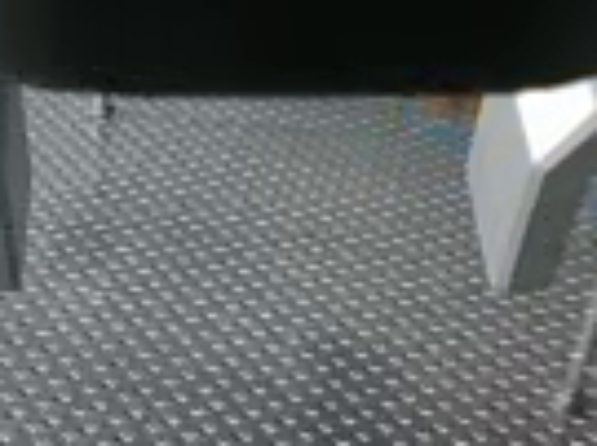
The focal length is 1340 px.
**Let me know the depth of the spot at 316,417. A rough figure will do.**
Looks like 73 cm.

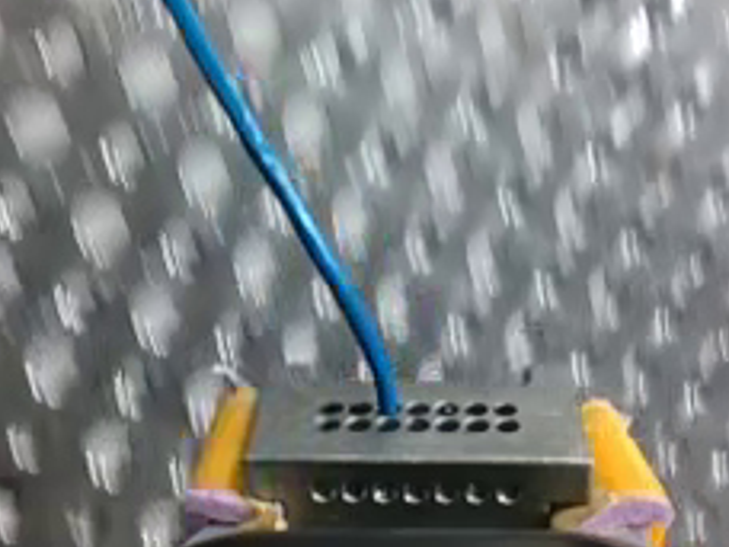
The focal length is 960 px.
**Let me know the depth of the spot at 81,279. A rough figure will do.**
Looks like 17 cm.

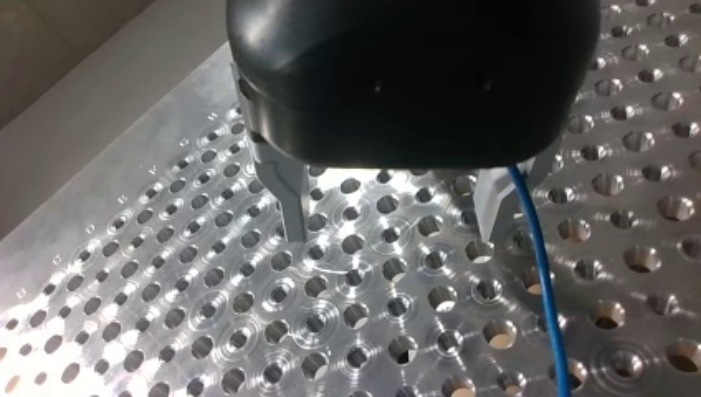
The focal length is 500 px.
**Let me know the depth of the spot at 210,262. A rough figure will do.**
Looks like 20 cm.

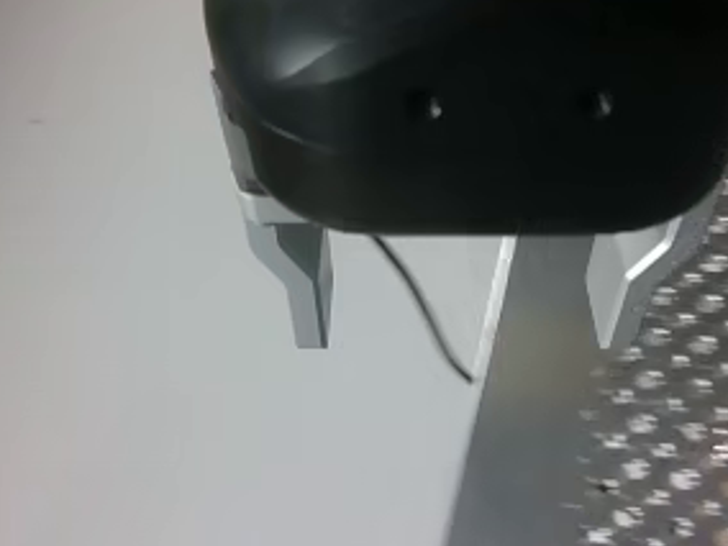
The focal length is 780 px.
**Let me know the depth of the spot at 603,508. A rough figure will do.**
Looks like 32 cm.

